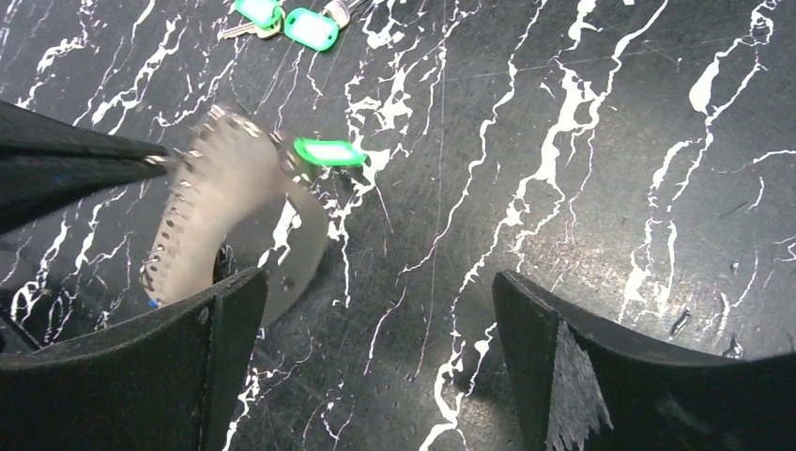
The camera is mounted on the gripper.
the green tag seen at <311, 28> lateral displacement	5 cm left
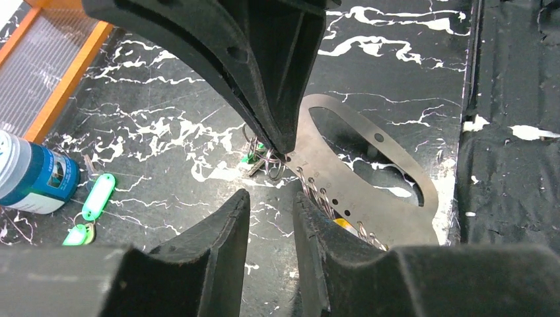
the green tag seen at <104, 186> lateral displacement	17 cm left
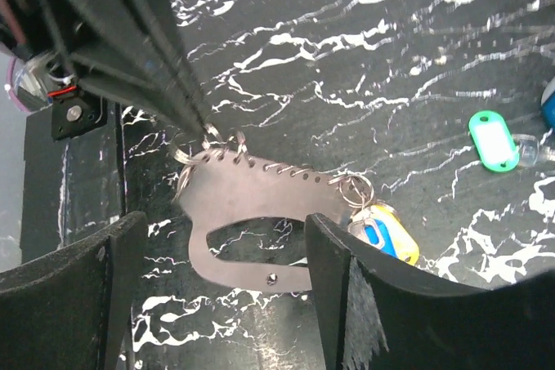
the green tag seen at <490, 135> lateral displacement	19 cm right
